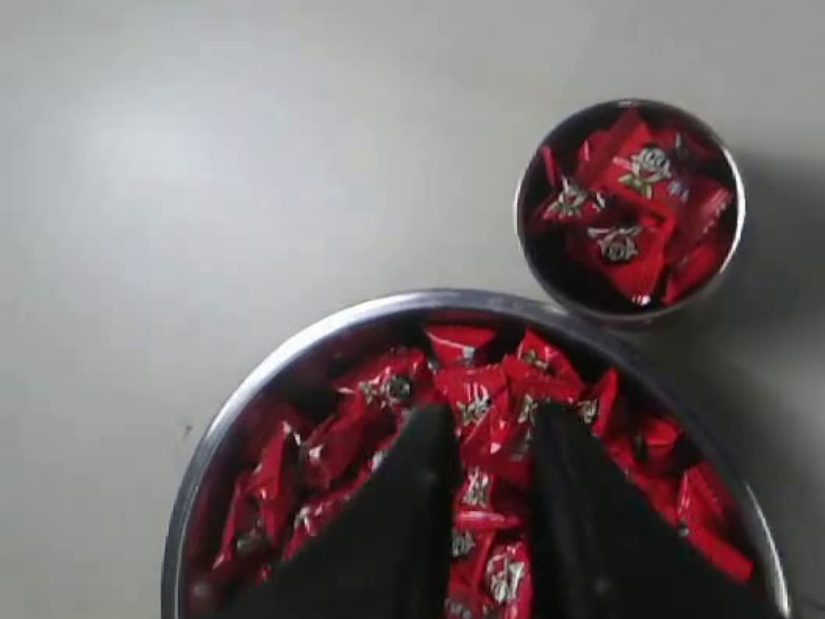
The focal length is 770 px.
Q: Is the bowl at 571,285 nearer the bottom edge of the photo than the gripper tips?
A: no
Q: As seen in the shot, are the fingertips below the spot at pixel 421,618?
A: no
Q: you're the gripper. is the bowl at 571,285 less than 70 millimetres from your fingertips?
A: no
